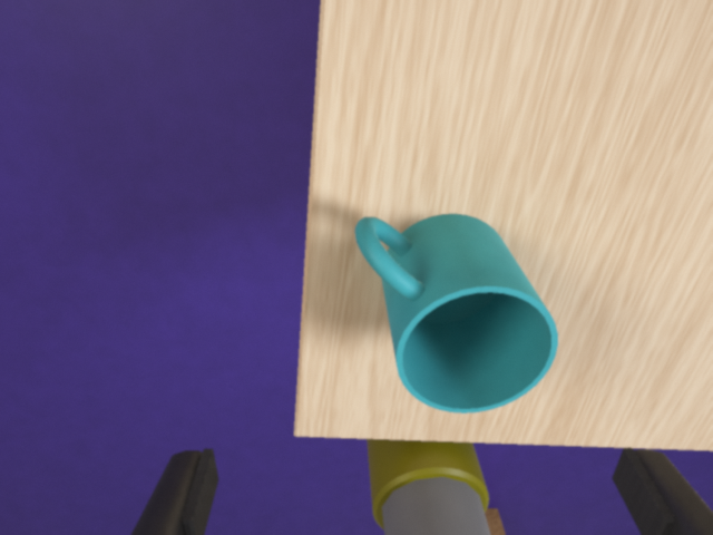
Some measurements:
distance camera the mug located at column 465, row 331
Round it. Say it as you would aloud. one foot
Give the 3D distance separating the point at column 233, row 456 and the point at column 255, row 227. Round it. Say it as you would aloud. three feet
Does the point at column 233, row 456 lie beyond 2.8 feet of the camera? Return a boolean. true
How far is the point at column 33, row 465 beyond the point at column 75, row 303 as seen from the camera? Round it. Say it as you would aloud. one foot
